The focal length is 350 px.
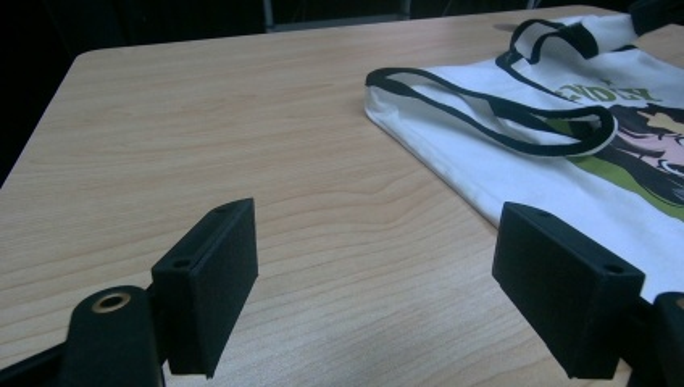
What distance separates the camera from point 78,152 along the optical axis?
234mm

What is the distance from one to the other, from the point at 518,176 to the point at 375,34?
1.091 ft

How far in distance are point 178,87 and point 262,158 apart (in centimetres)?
15.5

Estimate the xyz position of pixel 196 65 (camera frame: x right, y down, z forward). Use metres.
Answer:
(-0.152, -0.135, 0.367)

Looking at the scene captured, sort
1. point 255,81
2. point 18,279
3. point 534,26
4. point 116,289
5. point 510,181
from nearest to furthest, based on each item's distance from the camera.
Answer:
1. point 116,289
2. point 18,279
3. point 510,181
4. point 255,81
5. point 534,26

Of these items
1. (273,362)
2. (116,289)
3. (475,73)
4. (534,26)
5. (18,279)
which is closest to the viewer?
(116,289)

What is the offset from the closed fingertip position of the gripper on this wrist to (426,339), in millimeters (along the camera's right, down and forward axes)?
(22, 49, 20)

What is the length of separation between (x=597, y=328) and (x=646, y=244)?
14.1 cm

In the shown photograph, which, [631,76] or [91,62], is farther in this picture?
[91,62]

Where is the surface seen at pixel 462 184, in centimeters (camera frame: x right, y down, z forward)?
(7.0, -0.5, 20.1)

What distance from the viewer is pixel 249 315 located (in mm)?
140

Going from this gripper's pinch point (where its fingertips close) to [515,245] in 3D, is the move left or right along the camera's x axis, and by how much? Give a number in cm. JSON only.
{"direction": "right", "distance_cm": 3.5}

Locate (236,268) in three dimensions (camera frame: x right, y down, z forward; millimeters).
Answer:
(-25, 18, 85)

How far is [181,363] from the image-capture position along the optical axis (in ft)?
0.22

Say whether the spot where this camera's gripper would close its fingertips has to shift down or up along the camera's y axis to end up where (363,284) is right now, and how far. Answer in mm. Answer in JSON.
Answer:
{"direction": "down", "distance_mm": 33}

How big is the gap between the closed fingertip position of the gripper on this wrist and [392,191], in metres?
0.09

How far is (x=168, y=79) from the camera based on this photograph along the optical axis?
1.097 ft

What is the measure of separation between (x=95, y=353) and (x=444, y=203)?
174 millimetres

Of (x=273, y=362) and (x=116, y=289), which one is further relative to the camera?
(x=273, y=362)

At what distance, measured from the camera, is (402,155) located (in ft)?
0.76

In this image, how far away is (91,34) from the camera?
42.69 inches

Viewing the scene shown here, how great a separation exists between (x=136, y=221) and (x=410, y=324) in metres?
0.15

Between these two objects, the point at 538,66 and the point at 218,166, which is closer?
the point at 218,166

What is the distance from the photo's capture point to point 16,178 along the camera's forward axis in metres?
0.21

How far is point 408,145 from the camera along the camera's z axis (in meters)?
0.24

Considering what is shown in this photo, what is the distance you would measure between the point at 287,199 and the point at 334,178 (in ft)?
0.11

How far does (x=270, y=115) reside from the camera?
27.7 centimetres
